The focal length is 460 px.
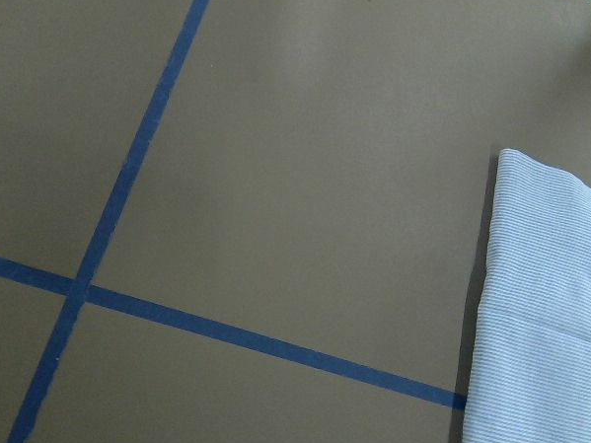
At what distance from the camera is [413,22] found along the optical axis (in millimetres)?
380

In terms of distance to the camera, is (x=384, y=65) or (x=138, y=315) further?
(x=384, y=65)

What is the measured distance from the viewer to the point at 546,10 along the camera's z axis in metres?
0.432

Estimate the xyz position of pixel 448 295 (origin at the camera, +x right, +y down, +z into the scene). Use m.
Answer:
(0.108, 0.052, 0.324)

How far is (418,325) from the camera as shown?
0.312 meters

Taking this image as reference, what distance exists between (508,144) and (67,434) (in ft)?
1.209

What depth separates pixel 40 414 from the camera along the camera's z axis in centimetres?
23.6

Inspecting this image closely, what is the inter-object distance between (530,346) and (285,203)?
0.202 metres

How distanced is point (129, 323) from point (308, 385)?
0.369 feet

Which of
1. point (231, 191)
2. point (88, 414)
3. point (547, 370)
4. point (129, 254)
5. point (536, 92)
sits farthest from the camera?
point (536, 92)

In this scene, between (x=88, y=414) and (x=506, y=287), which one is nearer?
(x=88, y=414)

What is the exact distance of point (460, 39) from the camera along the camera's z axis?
390 mm

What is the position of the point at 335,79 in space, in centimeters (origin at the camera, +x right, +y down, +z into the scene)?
(3.0, -10.6, 34.3)

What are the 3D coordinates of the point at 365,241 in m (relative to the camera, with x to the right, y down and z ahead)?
(0.048, 0.014, 0.316)

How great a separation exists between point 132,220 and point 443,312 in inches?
8.48

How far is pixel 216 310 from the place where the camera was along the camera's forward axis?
0.275 m

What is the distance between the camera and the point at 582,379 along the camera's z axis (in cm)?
33.3

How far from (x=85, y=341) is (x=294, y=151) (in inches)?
6.93

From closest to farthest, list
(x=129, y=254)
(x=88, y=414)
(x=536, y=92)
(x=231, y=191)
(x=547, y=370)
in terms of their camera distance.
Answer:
(x=88, y=414)
(x=129, y=254)
(x=231, y=191)
(x=547, y=370)
(x=536, y=92)

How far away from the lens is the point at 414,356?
30.5cm

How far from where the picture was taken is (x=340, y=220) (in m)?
0.315
